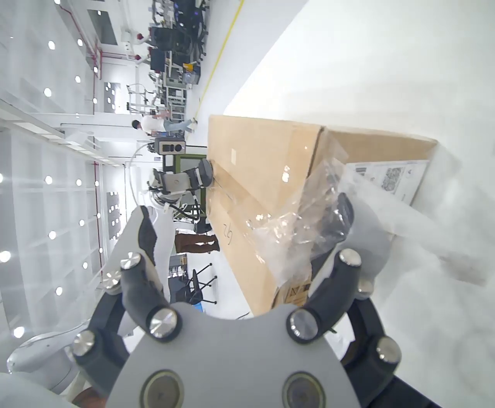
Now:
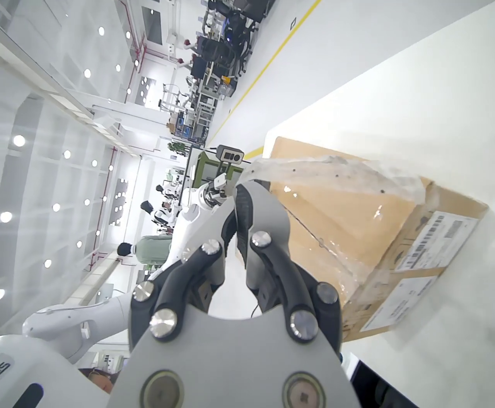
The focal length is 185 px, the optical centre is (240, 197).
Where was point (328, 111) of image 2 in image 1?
[269, 75]
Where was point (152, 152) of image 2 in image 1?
[134, 158]
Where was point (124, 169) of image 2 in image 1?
[110, 181]
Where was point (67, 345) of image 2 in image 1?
[54, 372]
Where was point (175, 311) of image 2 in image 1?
on the gripper
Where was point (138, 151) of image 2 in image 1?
[120, 160]
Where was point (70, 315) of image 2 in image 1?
[49, 344]
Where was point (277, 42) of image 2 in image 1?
[231, 16]
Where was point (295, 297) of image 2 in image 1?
on the gripper
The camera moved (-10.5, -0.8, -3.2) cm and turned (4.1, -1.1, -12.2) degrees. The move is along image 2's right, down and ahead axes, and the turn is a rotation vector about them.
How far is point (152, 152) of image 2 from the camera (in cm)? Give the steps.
Same point in image 1: (134, 158)
Lens distortion: small
Without the rotation = (134, 158) rotated by (-4.1, 1.1, 12.2) degrees = (149, 151)
Disparity in x = 149 − 152 = -3 px, too small to triangulate
Estimated depth ≈ 670.8 cm
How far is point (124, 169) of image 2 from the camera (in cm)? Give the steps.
Same point in image 1: (110, 181)
Lens distortion: small
Without the rotation = (110, 181) rotated by (-4.1, 1.1, 12.2) degrees = (121, 168)
Disparity in x = 121 − 124 = -3 px, too small to triangulate
Estimated depth ≈ 655.1 cm
